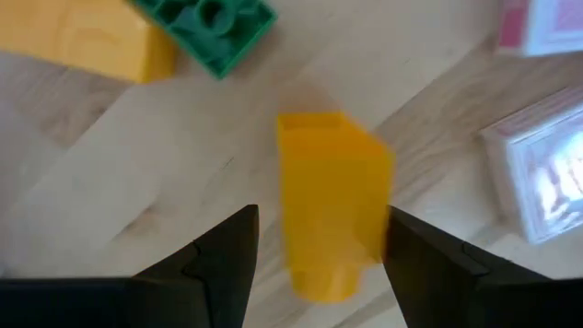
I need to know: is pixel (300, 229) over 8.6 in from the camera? Nope
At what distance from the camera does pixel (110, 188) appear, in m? Estimated at 0.145 m.
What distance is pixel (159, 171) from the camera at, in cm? It's roughly 14.4 cm from the lens.
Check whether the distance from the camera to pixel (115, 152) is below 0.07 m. Nope
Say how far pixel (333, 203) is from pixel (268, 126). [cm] Looks like 6.6 cm.
